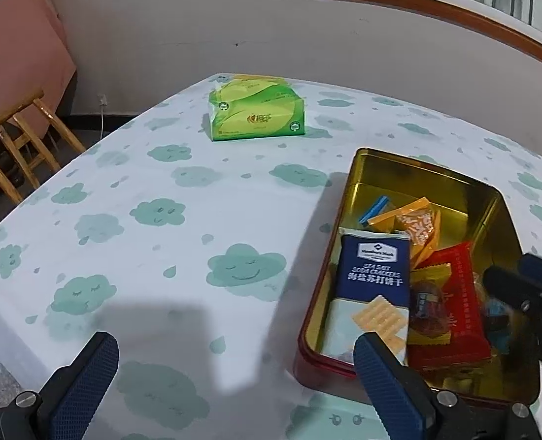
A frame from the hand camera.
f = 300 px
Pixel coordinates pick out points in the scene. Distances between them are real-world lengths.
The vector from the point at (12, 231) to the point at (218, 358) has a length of 13.0 inches.
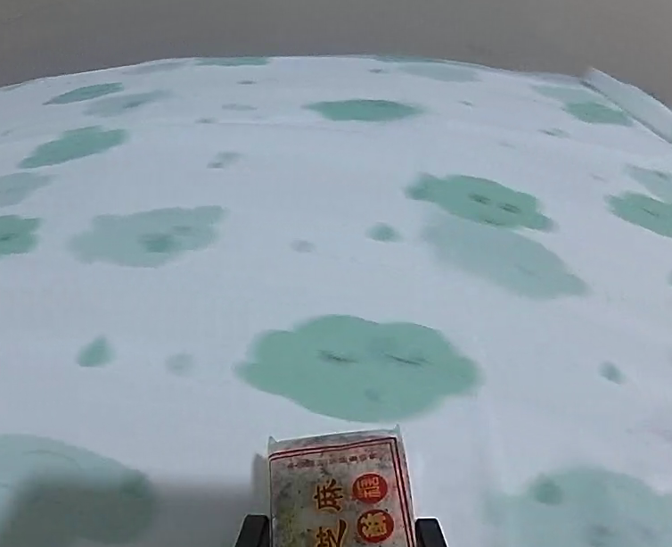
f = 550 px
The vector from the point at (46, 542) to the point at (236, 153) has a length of 8.6 inches.
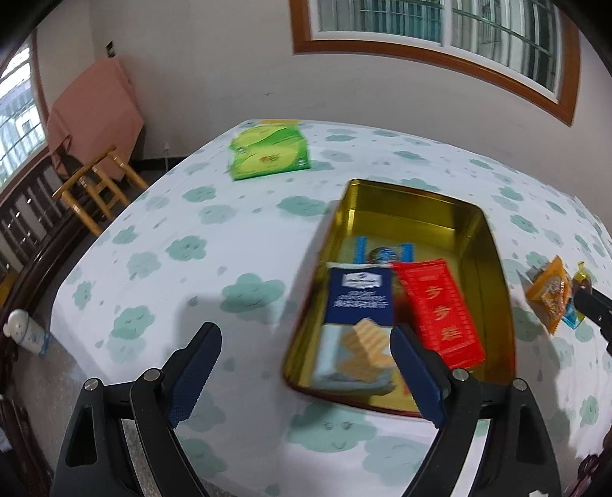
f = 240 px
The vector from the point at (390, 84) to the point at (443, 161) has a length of 31.0 inches.
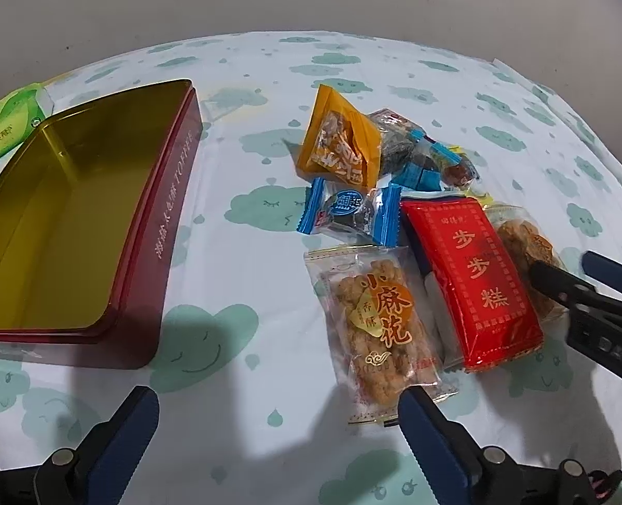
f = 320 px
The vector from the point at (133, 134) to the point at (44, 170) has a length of 4.0 inches.
